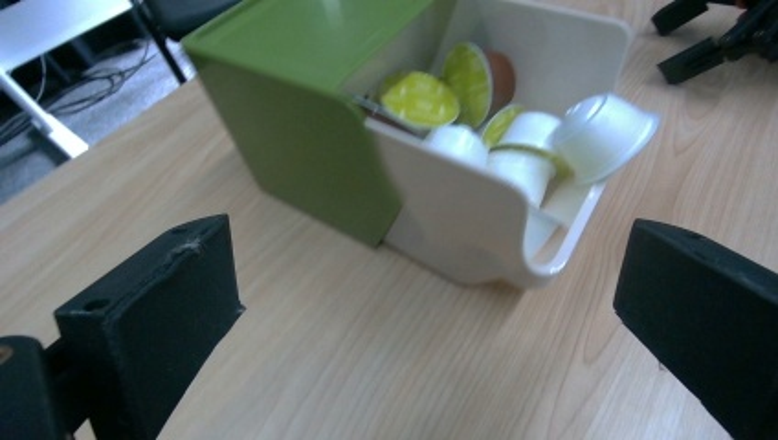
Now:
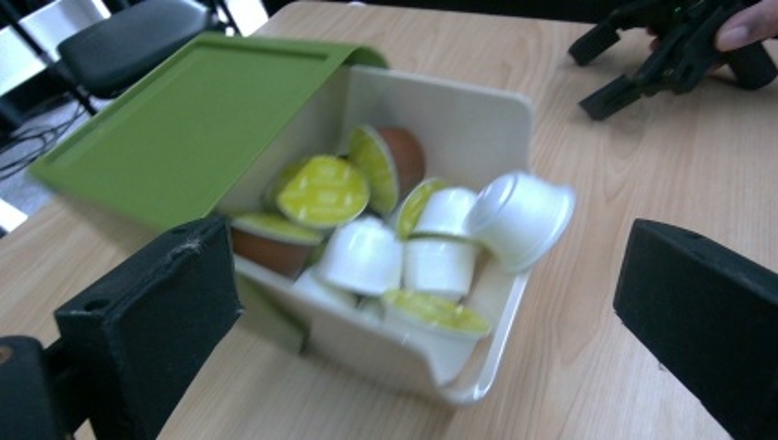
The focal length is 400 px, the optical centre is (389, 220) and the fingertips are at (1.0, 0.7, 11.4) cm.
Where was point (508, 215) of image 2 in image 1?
[594, 128]
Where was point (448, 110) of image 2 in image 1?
[547, 37]
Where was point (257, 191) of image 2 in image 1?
[363, 91]
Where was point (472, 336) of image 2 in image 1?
[555, 218]
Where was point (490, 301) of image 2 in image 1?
[563, 210]
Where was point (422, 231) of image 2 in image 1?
[507, 143]
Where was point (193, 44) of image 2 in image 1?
out of view
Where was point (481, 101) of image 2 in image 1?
[583, 27]
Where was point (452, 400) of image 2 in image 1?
[531, 269]
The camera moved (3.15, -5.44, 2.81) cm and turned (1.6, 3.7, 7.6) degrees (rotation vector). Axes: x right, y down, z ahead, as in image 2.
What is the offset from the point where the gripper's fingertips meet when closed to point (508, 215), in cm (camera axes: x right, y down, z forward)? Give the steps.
Same point in image 1: (594, 128)
Lens distortion: small
With the camera's turn undone = (594, 128) rotated by (-1.6, -3.7, -7.6) degrees = (549, 119)
Shift in y = 119 - 215 = -96 px
Pixels from centre = 119 - 220 = -101 px
Depth = (focal length × move down - pixels from centre × move ahead) / shift = (400 × (-5.44) - (-101) × 2.81) / (-96) = (-2176 - (-283.81)) / (-96) = -1892.19 / (-96) = 19.7 cm
Right of the camera = (x - centre x) × depth / focal length = (508 - 389) × 19.7 / 400 = 5.9 cm
Down from the camera = (y - centre y) × depth / focal length = (215 - 220) × 19.7 / 400 = -0.2 cm
From the fingertips = (right, down, depth) - fingertips = (5.9, -0.2, 19.7) - (1.0, 0.7, 11.4) = (4.9, -0.9, 8.3) cm
Between the fingers? no
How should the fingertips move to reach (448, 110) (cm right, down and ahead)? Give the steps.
Same point in image 1: (547, 37)
Lens distortion: small
With the camera's turn undone = (547, 37) rotated by (-1.6, -3.7, -7.6) degrees = (492, 37)
Shift in y = 37 - 110 = -73 px
Pixels from centre = 37 - 220 = -183 px
Depth = (focal length × move down - pixels from centre × move ahead) / shift = (400 × (-5.44) - (-183) × 2.81) / (-73) = (-2176 - (-514.23)) / (-73) = -1661.77 / (-73) = 22.8 cm
Right of the camera = (x - centre x) × depth / focal length = (448 - 389) × 22.8 / 400 = 3.4 cm
Down from the camera = (y - centre y) × depth / focal length = (110 - 220) × 22.8 / 400 = -6.3 cm
From the fingertips = (right, down, depth) - fingertips = (3.4, -6.3, 22.8) - (1.0, 0.7, 11.4) = (2.4, -7.0, 11.4) cm
Between the fingers? no
